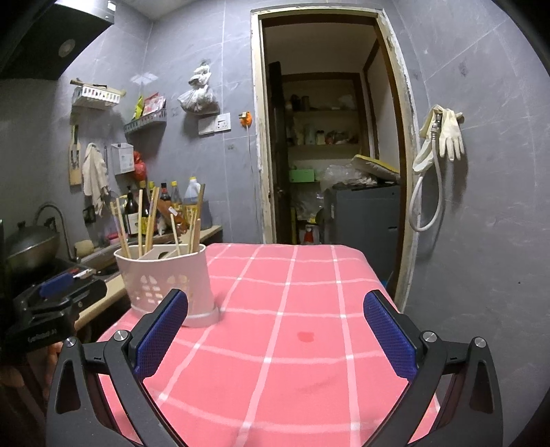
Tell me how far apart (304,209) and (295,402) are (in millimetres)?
2079

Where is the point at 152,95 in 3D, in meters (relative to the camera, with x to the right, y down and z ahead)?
(-0.706, -0.785, 0.898)

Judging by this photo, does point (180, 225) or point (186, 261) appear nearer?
point (186, 261)

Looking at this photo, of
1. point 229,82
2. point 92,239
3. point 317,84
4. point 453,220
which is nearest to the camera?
point 453,220

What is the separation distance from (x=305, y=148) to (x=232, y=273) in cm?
190.6

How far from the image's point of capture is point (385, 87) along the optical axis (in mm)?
1191

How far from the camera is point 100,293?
0.139 meters

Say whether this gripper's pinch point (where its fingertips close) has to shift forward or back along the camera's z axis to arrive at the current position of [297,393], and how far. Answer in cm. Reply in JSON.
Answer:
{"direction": "forward", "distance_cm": 5.1}

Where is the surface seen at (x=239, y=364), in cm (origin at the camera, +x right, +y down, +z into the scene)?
(-4.4, 17.4, 23.1)

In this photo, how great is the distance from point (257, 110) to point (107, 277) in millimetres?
895

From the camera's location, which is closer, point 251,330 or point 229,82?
point 251,330

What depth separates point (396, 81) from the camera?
722 millimetres

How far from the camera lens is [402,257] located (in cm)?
94.5

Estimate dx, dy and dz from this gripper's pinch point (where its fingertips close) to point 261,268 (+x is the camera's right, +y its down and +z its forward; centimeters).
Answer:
(-2.8, 5.5, 36.9)

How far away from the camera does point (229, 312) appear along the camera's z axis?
0.348 meters

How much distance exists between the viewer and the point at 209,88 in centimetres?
81.8

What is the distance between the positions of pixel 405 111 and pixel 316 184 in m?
1.372

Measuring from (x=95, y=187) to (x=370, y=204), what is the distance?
59.50 inches

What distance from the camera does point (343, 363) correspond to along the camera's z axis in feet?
0.700

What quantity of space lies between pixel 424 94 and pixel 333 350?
1116 millimetres

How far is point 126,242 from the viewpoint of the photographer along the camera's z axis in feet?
1.087

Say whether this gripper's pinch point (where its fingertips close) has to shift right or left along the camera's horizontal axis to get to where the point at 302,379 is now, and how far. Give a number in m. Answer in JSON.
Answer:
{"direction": "right", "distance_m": 0.034}

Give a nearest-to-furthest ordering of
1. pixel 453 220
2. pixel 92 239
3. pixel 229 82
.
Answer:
pixel 453 220 → pixel 92 239 → pixel 229 82

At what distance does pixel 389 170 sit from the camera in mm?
1160

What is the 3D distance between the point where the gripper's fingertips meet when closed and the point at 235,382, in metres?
0.168

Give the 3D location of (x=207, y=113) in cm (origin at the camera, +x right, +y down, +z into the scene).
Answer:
(-30.9, -55.2, 86.2)

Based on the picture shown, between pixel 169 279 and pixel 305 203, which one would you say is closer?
pixel 169 279
